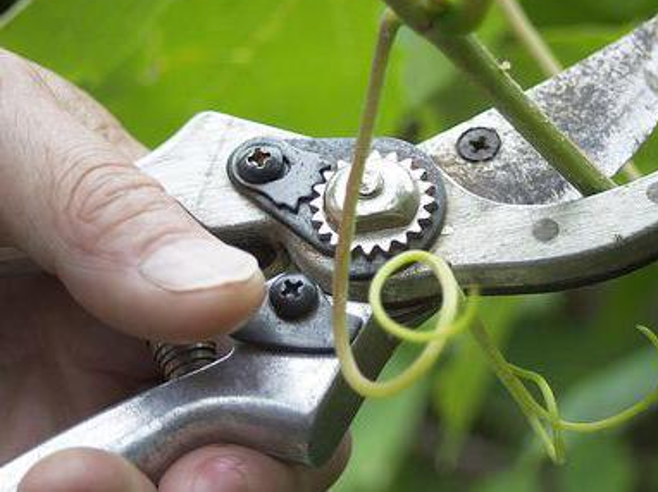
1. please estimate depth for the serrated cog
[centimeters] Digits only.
40.4
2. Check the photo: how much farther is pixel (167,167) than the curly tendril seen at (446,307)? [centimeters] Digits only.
6.2
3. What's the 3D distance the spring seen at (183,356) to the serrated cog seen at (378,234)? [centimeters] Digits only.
3.7
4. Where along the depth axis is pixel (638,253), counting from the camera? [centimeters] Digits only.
37.7
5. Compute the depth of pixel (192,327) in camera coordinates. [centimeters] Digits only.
36.9
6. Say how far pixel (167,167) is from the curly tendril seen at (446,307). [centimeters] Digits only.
8.0
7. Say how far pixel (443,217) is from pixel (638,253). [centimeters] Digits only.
3.8
